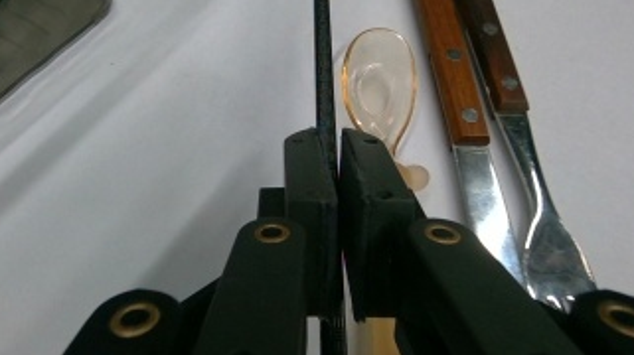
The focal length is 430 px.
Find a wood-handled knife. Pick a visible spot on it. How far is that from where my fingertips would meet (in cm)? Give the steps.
Where the fingertips would meet: pixel (328, 166), depth ≈ 11.4 cm
Wood-handled knife: pixel (451, 70), depth ≈ 16.1 cm
Forward = object depth − fingertip depth = 16.1 − 11.4 = 4.7 cm
Right of the fingertips ≈ 5.0 cm
Down from the fingertips ≈ -3.3 cm
Straight-line distance = √(forward² + right² + down²) = √(4.7² + 5.0² + (-3.3)²) = 7.6 cm
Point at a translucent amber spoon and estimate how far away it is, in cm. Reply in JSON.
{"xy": [380, 87], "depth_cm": 16.6}
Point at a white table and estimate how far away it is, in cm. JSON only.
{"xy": [121, 227], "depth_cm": 13.2}
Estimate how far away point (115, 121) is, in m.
0.149
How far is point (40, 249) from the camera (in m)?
0.127
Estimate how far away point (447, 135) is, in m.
0.159
